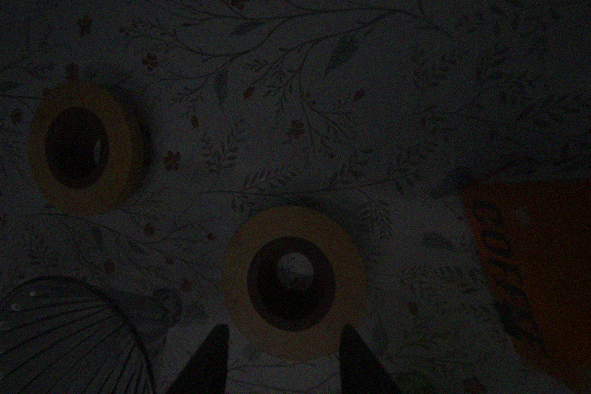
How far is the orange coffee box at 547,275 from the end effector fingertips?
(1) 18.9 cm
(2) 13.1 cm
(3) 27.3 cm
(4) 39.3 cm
2
